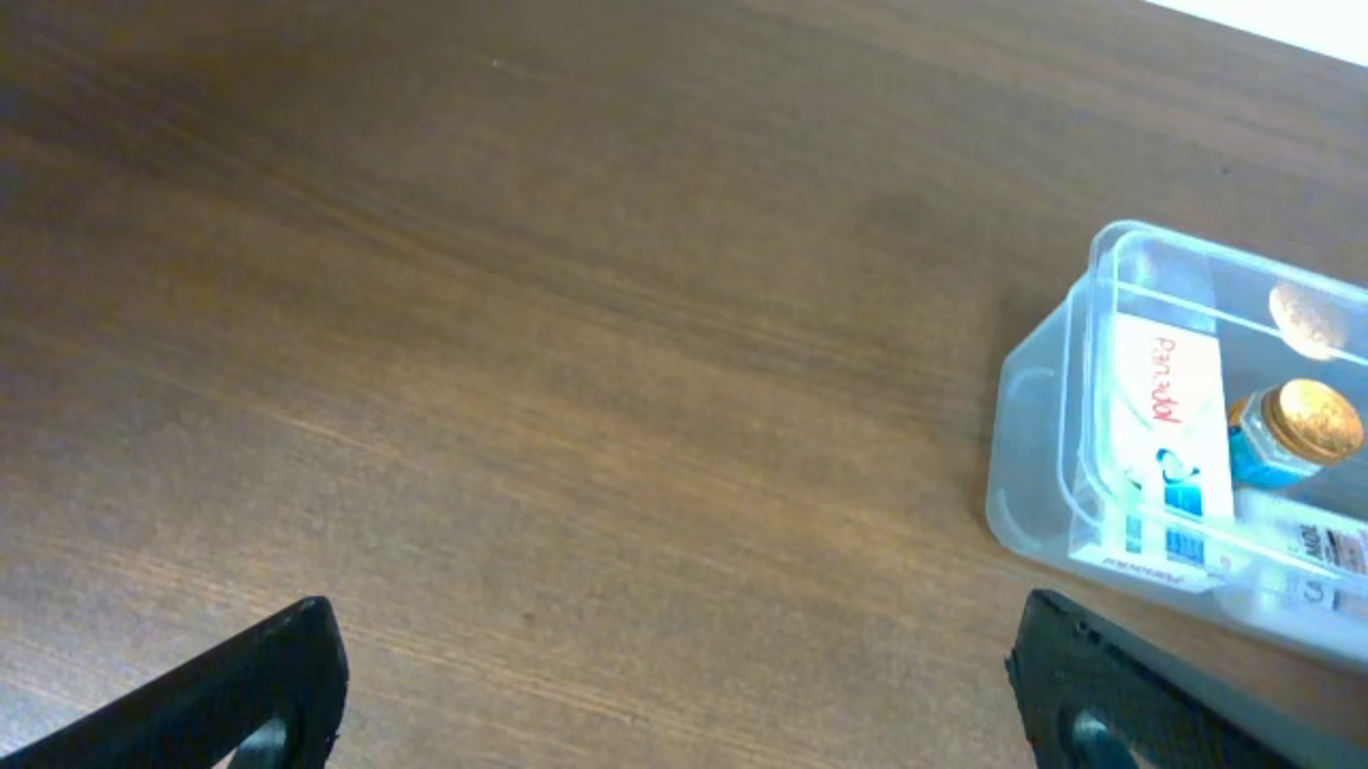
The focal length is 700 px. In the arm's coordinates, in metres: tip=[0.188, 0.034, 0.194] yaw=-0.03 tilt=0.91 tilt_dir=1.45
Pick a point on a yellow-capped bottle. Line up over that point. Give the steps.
Yellow-capped bottle: pixel (1294, 419)
Going straight down, the gripper lands at: (622, 691)
Error right in the picture ≈ 0.304 m
Error up in the picture ≈ 0.115 m
Picture right, in the arm's axes = (cos(yaw), sin(yaw)) = (cos(-0.03), sin(-0.03)) = (1.000, -0.030)
Picture up, in the arm's axes = (-sin(yaw), cos(yaw)) = (0.030, 1.000)
Move = error right × picture right + error up × picture up = 0.304 × (1.000, -0.030) + 0.115 × (0.030, 1.000) = (0.307, 0.106) m
Goal = tip + move = (0.188, 0.034) + (0.307, 0.106) = (0.495, 0.140) m
Distance to move = √(0.307² + 0.106²) = 0.325 m
Lined up to begin with (within 0.02 m)? 0.325 ≥ 0.02, so no
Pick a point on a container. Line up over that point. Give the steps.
Container: pixel (1189, 323)
Going straight down, the gripper lands at: (622, 691)
Error right in the picture ≈ 0.262 m
Error up in the picture ≈ 0.161 m
Picture right, in the arm's axes = (cos(yaw), sin(yaw)) = (cos(-0.03), sin(-0.03)) = (1.000, -0.030)
Picture up, in the arm's axes = (-sin(yaw), cos(yaw)) = (0.030, 1.000)
Move = error right × picture right + error up × picture up = 0.262 × (1.000, -0.030) + 0.161 × (0.030, 1.000) = (0.267, 0.153) m
Goal = tip + move = (0.188, 0.034) + (0.267, 0.153) = (0.455, 0.187) m
Distance to move = √(0.267² + 0.153²) = 0.308 m
Lined up to begin with (within 0.02 m)? 0.308 ≥ 0.02, so no
